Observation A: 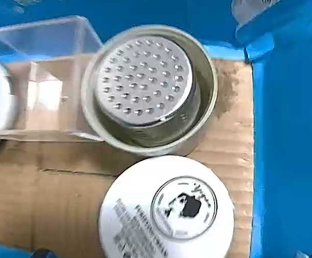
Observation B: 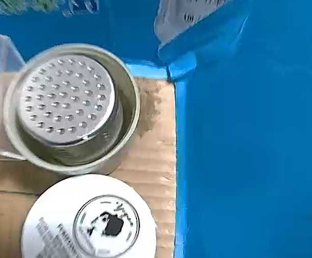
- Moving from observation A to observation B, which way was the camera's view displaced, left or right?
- right
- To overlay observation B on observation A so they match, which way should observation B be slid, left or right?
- right
